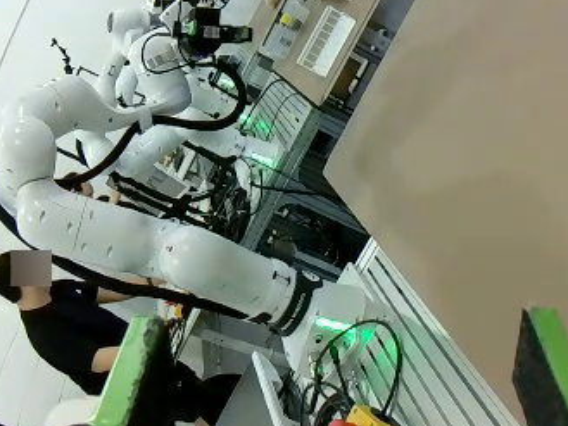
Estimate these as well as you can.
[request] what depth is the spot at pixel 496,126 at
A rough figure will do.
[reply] The distance from the camera to the spot at pixel 496,126 is 75 centimetres.
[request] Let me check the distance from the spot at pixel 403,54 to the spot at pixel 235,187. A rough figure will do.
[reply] Going straight from the spot at pixel 403,54 to the spot at pixel 235,187 covers 143 centimetres.
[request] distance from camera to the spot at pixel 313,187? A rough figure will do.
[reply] The spot at pixel 313,187 is at a depth of 227 centimetres.
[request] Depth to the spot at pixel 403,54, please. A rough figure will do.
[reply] Measured from the camera, the spot at pixel 403,54 is 113 centimetres away.
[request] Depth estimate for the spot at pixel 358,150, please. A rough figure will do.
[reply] The spot at pixel 358,150 lies at roughly 114 centimetres from the camera.
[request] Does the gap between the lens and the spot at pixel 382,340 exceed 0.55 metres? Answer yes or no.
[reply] yes
